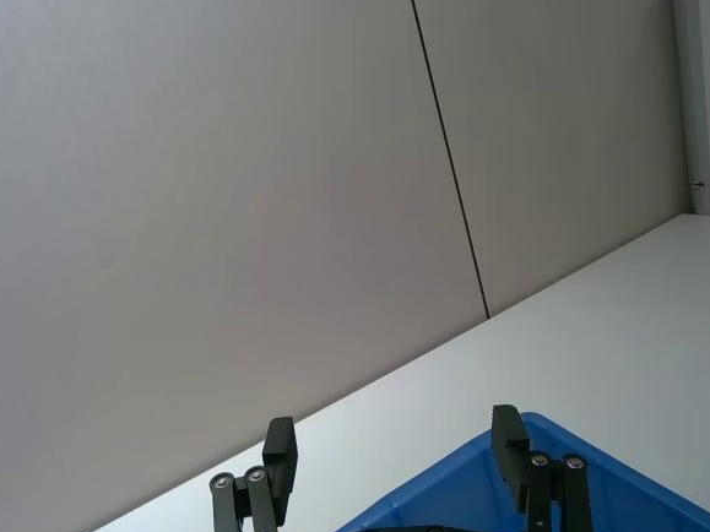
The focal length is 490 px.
Q: How far apart are pixel x=140, y=253 and pixel x=488, y=353 in real space, point to point, in cm?
A: The distance is about 39 cm.
Q: Between pixel x=628, y=508 and pixel x=140, y=253, which is further from where the shot was taken?
A: Pixel x=140, y=253, it's more distant.
Q: Determine whether pixel x=478, y=226 is positioned at a distance of less than 80 cm from the camera. Return a boolean.
A: True
Q: closer to camera: pixel x=156, y=157 or pixel x=488, y=353?
A: Pixel x=156, y=157 is closer.
Q: Find out if pixel x=30, y=14 is farther than 60 cm from the camera
Return a boolean.
A: False
